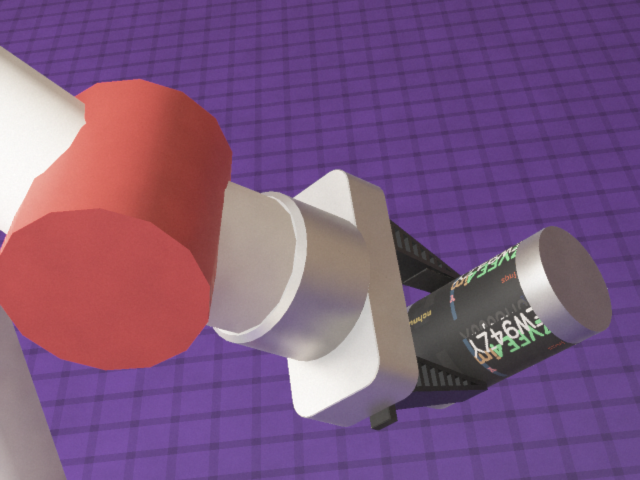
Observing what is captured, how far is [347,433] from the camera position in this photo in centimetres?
104.8

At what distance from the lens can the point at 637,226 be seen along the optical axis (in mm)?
1233

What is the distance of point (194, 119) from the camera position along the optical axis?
0.480 metres

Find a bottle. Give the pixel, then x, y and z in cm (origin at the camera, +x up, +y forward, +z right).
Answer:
(513, 309), at (-3.5, 56.5, 9.8)

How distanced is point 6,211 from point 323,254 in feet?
0.456

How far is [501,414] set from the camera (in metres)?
1.044

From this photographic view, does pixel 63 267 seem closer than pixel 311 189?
Yes

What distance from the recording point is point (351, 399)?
51.8 centimetres

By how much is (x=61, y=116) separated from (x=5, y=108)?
23 mm

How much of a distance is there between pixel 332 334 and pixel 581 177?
0.861m

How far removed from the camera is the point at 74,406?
1118 millimetres

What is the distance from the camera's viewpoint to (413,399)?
557 millimetres

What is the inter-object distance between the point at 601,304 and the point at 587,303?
0.048 feet

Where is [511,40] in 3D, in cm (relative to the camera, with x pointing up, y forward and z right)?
(28.3, 158.2, 27.2)

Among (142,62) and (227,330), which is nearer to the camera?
(227,330)

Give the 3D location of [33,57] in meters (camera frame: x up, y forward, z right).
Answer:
(0.280, 1.712, -0.440)

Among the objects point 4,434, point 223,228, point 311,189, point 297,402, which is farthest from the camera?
point 4,434

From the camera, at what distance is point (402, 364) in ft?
1.697
